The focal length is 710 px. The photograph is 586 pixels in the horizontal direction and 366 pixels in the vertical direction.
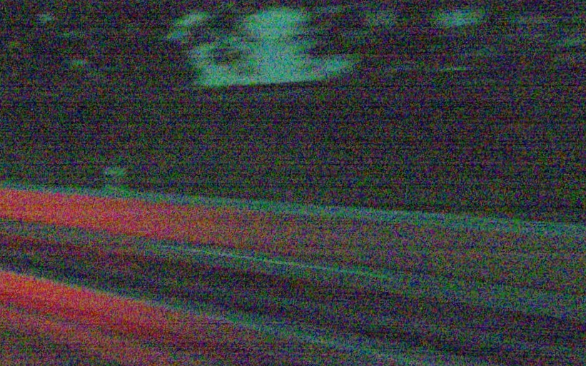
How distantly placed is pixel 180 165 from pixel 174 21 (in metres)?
7.02

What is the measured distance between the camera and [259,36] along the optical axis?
859 inches

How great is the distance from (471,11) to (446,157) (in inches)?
155

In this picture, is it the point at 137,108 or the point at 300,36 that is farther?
the point at 137,108

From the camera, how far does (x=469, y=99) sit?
17382 mm

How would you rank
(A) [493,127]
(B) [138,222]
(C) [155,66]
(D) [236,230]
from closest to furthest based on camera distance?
(D) [236,230] < (B) [138,222] < (A) [493,127] < (C) [155,66]

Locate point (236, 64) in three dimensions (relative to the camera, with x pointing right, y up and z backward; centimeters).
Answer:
(-182, 371, -2267)

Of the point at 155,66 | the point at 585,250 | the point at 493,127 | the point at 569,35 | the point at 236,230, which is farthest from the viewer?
the point at 155,66

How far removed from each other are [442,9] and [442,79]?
103 inches

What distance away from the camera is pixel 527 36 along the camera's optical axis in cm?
1656

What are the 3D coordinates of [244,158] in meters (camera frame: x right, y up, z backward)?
(-1.49, 0.71, -21.28)

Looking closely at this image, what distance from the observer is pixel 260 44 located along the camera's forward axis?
22222 millimetres

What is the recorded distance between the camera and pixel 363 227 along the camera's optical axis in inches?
555

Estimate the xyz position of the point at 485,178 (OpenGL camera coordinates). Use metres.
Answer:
(4.31, 0.13, -16.91)

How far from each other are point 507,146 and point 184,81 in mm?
11018

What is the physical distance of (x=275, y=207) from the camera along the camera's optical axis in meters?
18.6

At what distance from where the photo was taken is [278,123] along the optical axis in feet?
73.6

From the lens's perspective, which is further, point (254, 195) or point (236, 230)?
point (254, 195)

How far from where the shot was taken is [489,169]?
54.5ft

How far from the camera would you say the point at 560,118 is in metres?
17.2

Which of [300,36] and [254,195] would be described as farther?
[300,36]

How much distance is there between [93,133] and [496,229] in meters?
15.2

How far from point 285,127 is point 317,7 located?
4.30 metres
